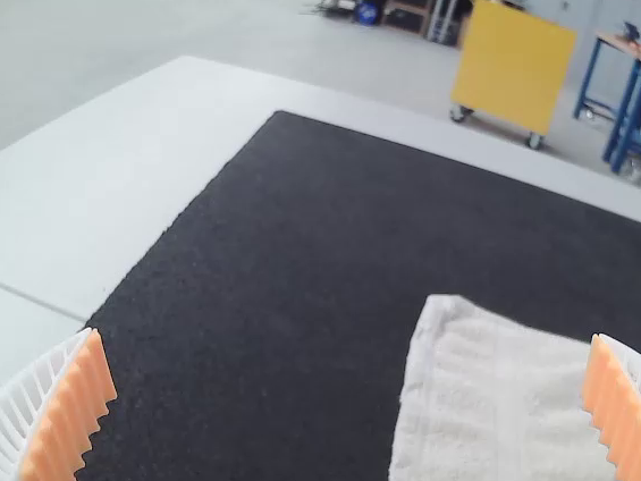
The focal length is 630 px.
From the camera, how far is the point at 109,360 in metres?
0.372

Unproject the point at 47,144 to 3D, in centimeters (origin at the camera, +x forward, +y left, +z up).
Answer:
(62.9, 30.8, 10.7)

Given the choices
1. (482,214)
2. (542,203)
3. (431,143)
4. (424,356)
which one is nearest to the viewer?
(424,356)

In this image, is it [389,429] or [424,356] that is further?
[424,356]

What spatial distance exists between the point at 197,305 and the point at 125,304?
2.15 inches

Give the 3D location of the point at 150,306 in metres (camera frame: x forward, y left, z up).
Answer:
(0.431, 0.122, -0.047)

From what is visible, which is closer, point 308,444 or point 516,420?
point 308,444

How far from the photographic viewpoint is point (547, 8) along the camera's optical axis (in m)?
5.736

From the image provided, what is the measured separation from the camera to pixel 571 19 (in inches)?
224.10

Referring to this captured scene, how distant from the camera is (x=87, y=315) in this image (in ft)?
1.327

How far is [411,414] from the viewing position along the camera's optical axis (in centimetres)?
39.1

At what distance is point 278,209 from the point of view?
1.998 feet

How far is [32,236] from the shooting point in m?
0.470

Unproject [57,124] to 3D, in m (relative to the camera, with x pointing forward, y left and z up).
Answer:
(0.683, 0.321, 0.141)

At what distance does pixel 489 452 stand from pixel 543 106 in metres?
3.713

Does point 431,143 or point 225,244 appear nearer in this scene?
point 225,244

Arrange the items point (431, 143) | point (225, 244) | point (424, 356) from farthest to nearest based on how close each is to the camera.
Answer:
point (431, 143)
point (225, 244)
point (424, 356)

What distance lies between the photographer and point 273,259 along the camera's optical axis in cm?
52.6

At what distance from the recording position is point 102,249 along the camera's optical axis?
481mm

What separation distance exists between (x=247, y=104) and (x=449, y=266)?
0.431 m

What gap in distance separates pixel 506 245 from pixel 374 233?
6.13 inches

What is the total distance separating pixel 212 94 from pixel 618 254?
0.611 metres

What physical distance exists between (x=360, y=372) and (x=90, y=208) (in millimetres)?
286
